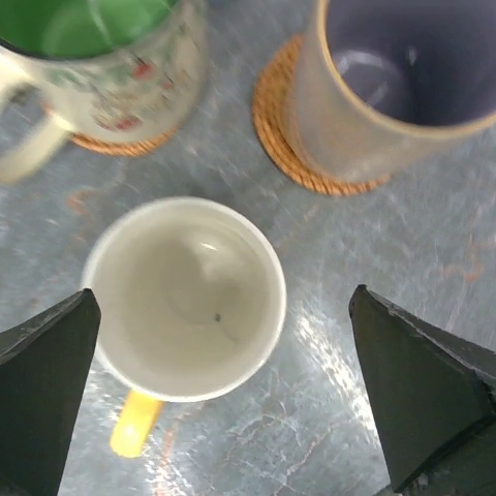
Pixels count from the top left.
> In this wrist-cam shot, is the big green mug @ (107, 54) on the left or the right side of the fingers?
Left, judging by the image.
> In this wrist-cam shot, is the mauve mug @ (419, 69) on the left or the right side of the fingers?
Right, judging by the image.
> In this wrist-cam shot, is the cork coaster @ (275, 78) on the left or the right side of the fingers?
Right, judging by the image.
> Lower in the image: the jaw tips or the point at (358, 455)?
The point at (358, 455) is lower in the image.
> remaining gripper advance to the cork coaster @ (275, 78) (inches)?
It's 7.2 inches.
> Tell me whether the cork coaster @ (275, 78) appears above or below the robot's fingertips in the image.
The cork coaster @ (275, 78) appears above the robot's fingertips in the image.
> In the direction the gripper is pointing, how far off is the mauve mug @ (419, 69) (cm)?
About 16.6 centimeters along the axis.
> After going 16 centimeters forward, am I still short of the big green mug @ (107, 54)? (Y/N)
N.
